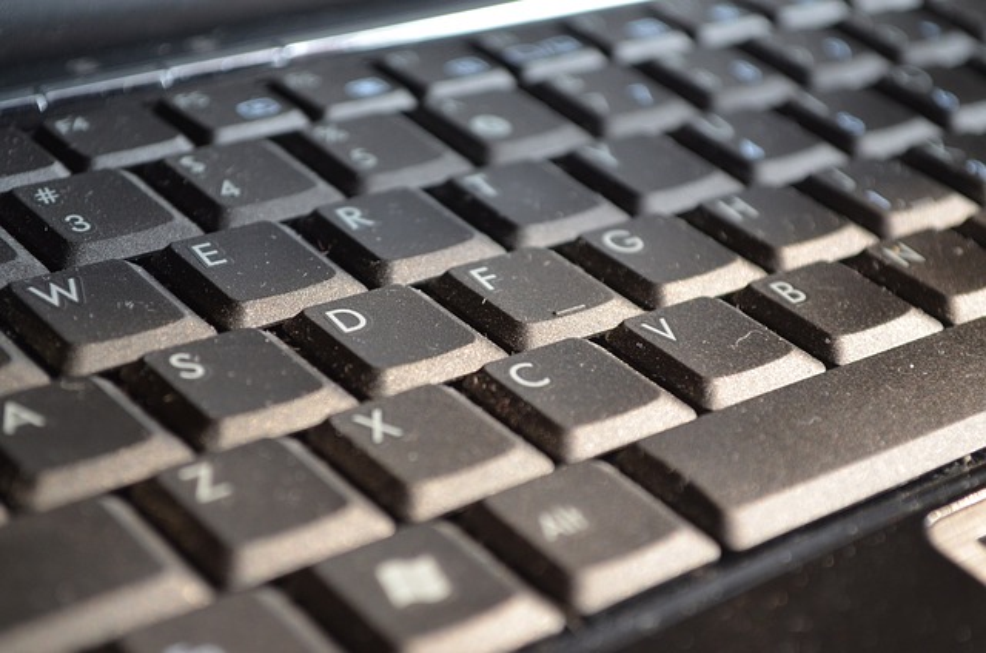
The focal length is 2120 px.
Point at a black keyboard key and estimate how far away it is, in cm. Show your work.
Pixel: (259, 513)
Edge pixels: (136, 501), (389, 519)
Span in the image = sqrt((389 - 136)**2 + (519 - 501)**2) = 254 px
True span ~ 2.3 cm
Distance from the camera = focal length * true span / span in the image = 2120 * 2.3 / 254 = 19.2 cm
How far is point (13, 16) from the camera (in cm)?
25.3
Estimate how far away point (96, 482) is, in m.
0.19
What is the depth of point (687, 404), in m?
0.22
